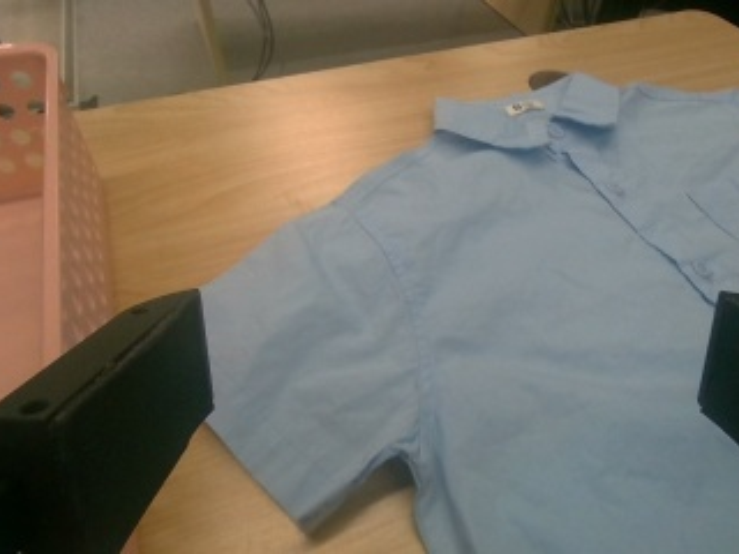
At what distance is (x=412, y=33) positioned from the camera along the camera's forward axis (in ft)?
6.27

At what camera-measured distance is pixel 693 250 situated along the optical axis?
283mm

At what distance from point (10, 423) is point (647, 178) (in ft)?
1.20

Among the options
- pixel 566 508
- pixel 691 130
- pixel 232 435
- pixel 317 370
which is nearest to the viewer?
pixel 566 508

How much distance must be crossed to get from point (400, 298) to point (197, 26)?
1.97 meters

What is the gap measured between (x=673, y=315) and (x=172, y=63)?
1.82 meters

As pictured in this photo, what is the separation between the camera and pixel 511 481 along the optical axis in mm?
206

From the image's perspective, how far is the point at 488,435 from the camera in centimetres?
21.9

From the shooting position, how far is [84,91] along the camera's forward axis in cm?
160.0

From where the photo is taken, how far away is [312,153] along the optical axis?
348 millimetres

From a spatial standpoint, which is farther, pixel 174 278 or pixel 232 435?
pixel 174 278

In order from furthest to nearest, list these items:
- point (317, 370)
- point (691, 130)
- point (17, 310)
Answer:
1. point (691, 130)
2. point (17, 310)
3. point (317, 370)

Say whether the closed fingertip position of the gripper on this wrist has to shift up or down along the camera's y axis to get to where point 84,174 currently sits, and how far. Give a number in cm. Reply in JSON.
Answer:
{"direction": "up", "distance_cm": 6.2}

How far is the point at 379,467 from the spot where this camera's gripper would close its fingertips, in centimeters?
12.6

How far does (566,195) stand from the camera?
12.53 inches

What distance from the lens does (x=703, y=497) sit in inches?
7.86

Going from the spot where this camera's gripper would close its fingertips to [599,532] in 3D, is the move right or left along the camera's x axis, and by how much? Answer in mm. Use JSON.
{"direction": "right", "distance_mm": 74}

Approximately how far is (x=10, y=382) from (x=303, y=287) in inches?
5.45

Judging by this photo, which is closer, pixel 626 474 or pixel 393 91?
pixel 626 474

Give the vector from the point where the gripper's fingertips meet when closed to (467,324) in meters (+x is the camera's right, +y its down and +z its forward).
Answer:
(0.032, 0.017, 0.144)

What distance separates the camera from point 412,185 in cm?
32.5

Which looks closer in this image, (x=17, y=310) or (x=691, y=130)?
(x=17, y=310)

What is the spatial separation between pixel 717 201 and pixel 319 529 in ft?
1.02

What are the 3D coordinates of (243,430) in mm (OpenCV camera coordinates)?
(-54, 67, 223)

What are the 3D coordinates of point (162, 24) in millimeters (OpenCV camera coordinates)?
(-751, -926, 1887)

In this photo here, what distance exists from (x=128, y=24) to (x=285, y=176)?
1.95 metres

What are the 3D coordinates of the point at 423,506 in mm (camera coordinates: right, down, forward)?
(22, 93, 201)
